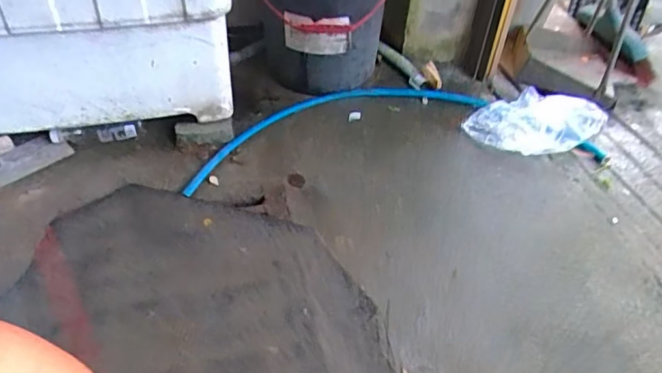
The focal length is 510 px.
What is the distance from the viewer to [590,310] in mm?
863

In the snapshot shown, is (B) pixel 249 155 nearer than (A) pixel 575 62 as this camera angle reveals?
Yes

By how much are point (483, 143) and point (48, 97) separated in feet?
2.943

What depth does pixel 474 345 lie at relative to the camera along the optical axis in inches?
32.17

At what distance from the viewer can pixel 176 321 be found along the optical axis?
32.49 inches

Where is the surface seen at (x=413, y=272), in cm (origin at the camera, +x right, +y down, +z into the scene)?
(14.4, 15.0, 90.0)

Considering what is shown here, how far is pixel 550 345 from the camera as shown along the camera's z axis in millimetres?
810

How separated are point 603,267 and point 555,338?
0.207 m

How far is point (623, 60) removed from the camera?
4.779 ft

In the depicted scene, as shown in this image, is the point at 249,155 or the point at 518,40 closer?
the point at 249,155

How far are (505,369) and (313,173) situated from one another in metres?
0.520

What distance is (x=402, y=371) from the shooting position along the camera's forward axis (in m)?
0.780

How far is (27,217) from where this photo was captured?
0.970 metres

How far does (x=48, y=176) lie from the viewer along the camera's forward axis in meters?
1.054

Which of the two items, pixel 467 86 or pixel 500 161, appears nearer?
pixel 500 161

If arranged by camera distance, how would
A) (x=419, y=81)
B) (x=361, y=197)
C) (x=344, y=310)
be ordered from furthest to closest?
1. (x=419, y=81)
2. (x=361, y=197)
3. (x=344, y=310)

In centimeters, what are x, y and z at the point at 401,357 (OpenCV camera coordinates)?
(11.0, 26.6, 80.0)

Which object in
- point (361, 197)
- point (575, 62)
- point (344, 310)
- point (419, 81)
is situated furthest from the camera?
point (575, 62)

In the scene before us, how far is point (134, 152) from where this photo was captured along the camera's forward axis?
111.3 centimetres

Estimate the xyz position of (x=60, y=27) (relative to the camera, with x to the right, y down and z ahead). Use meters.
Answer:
(-0.474, -0.279, 0.902)

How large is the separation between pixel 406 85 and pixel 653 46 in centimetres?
91.7

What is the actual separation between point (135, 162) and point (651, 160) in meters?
1.178

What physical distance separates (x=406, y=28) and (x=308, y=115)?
0.980ft
